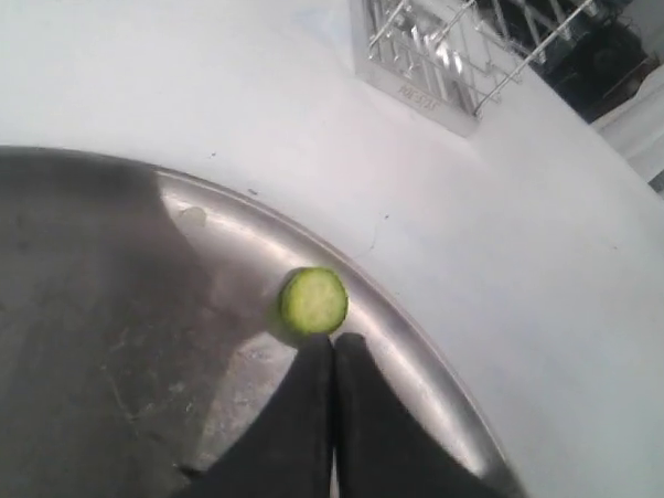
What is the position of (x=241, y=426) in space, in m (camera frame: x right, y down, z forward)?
(-0.026, 0.051, 0.158)

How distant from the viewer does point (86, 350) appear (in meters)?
0.148

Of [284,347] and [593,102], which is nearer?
[284,347]

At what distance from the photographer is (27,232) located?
0.158 meters

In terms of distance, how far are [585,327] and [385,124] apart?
16.5cm

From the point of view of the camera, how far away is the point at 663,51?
10.583 ft

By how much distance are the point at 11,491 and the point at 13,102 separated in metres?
0.127

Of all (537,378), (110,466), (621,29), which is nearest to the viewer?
(110,466)

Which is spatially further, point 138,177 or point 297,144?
point 297,144

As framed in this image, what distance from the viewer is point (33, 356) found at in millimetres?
140

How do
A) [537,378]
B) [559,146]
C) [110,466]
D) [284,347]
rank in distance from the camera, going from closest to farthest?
[110,466]
[284,347]
[537,378]
[559,146]

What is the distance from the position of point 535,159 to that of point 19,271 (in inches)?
15.38

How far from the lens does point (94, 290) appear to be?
0.159 metres

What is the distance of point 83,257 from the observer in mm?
164

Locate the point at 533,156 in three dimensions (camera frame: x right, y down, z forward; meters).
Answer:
(0.164, -0.076, 0.444)

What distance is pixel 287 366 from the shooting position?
179 mm

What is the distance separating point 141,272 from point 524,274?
0.221 metres

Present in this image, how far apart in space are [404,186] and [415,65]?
12.9 cm

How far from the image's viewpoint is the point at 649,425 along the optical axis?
0.948 ft

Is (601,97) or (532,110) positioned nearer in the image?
(532,110)

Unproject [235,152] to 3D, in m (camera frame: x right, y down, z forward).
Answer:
(-0.042, -0.042, 0.235)

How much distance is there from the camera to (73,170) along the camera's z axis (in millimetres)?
174

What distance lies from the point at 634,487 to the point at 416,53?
0.300m
